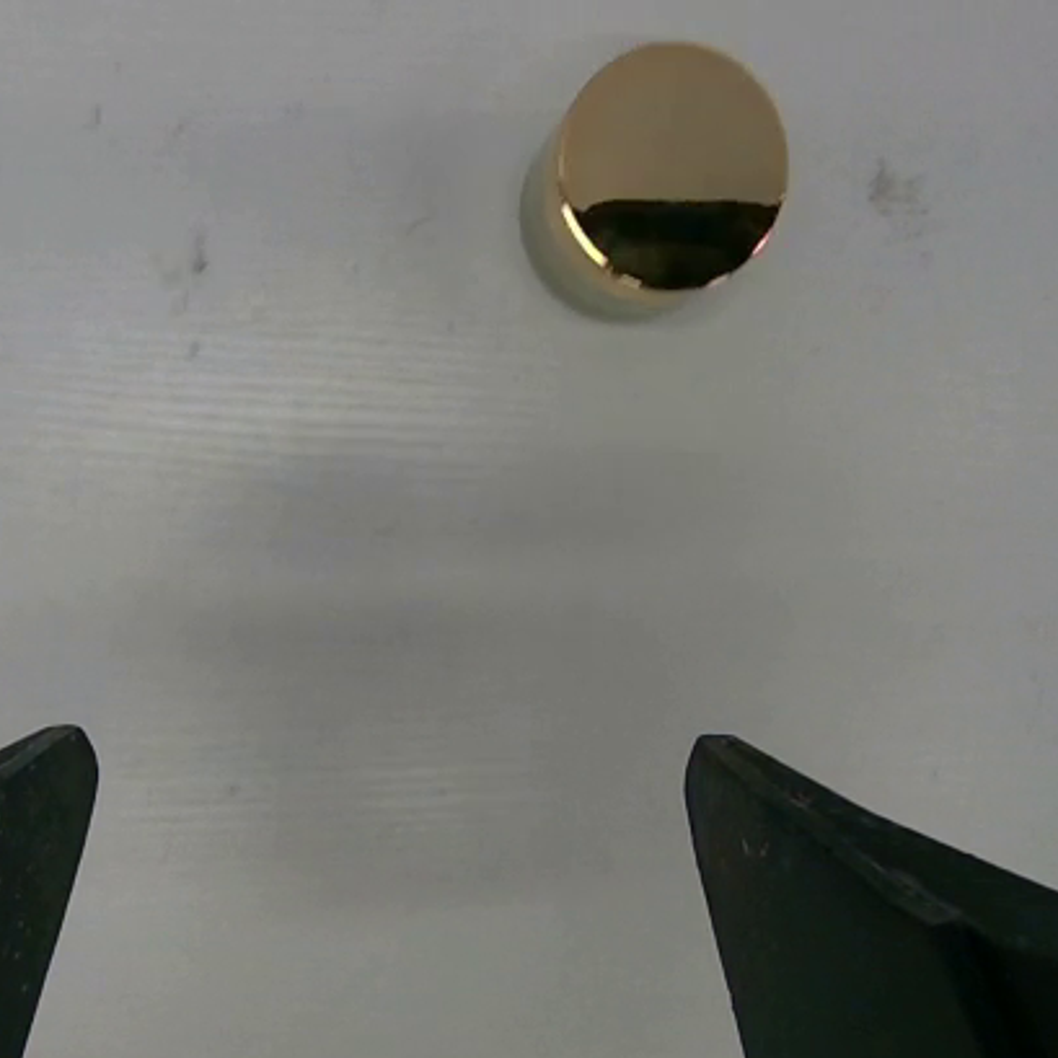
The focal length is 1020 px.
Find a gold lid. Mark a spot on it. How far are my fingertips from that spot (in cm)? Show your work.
Where the fingertips would meet: at (390, 753), depth ≈ 14.9 cm
Gold lid: at (658, 182), depth ≈ 23.4 cm
Ahead = object depth - fingertip depth = 23.4 - 14.9 = 8.5 cm
Right of the fingertips ≈ 5.9 cm
Down from the fingertips ≈ -12.3 cm
Total distance = sqrt(ahead^2 + right^2 + down^2) = sqrt(8.5^2 + 5.9^2 + (-12.3)^2) = 16.1 cm
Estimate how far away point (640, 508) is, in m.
0.29
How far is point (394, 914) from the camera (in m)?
0.30
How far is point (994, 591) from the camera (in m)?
0.30
